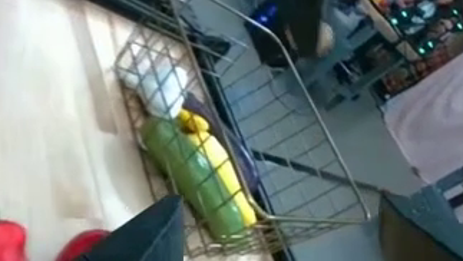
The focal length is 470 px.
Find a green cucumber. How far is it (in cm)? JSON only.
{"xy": [181, 158], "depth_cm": 46.5}
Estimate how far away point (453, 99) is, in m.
4.246
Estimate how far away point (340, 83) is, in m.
3.774
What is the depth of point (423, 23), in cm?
351.8
